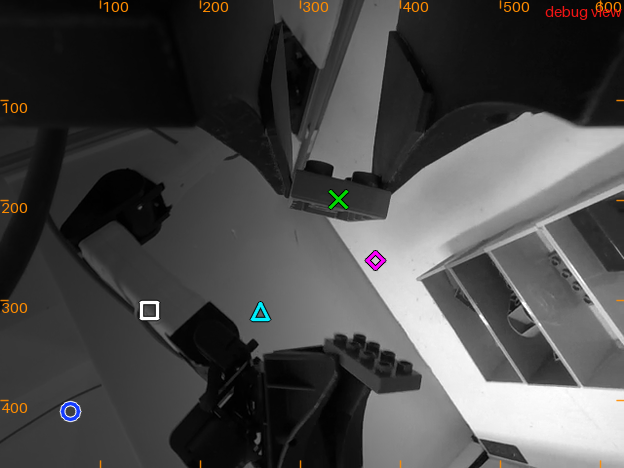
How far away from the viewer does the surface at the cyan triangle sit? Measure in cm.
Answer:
86.0 centimeters
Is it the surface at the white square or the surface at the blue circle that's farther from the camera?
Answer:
The surface at the blue circle
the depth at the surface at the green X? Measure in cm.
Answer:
11.9 centimeters
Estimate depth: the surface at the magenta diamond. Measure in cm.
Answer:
78.1 centimeters
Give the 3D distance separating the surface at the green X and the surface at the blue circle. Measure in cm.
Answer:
139.9 centimeters
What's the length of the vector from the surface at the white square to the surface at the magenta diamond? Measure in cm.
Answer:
47.1 centimeters
